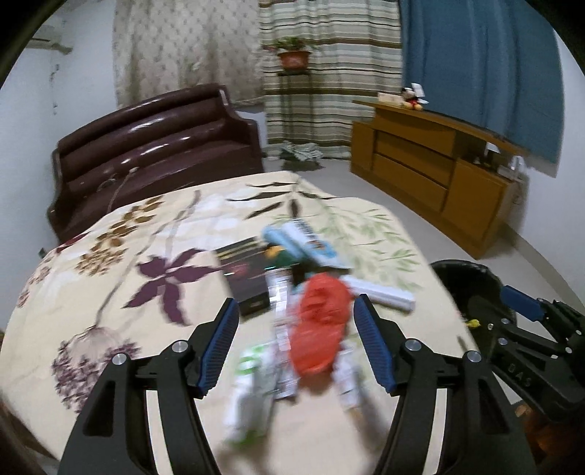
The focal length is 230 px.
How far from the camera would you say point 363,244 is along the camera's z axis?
280mm

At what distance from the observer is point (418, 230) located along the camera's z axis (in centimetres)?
126.8

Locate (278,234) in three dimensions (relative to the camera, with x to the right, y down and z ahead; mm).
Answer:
(-22, -14, 278)

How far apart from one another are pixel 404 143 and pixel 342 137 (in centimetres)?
94.5

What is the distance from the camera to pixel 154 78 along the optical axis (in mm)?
1430

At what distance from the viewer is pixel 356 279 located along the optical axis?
0.738 feet

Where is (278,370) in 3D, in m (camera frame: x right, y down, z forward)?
(-0.013, 0.089, 0.143)

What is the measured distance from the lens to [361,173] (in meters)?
1.821

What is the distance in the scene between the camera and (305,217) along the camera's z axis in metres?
0.337

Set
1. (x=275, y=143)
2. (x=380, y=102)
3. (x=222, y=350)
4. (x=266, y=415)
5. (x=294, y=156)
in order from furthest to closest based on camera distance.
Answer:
(x=275, y=143), (x=294, y=156), (x=380, y=102), (x=266, y=415), (x=222, y=350)

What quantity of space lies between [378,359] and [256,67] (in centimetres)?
258.9

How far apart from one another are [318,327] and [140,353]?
180 millimetres

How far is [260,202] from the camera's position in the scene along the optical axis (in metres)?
0.406

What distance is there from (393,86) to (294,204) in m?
2.074

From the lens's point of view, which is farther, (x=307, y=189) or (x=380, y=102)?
(x=380, y=102)

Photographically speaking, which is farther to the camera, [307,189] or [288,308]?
[307,189]

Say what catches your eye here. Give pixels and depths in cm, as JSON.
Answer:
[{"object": "floral tablecloth", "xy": [128, 274], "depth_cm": 25.2}, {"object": "white tube", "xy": [380, 292], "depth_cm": 20.6}, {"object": "black box", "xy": [245, 270], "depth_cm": 22.6}, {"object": "red plastic bag", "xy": [322, 322], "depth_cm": 15.9}, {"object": "dark brown sofa", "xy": [154, 146], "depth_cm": 157.6}, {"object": "blue-white packet", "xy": [300, 241], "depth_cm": 25.4}]

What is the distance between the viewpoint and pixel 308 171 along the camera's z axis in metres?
2.039
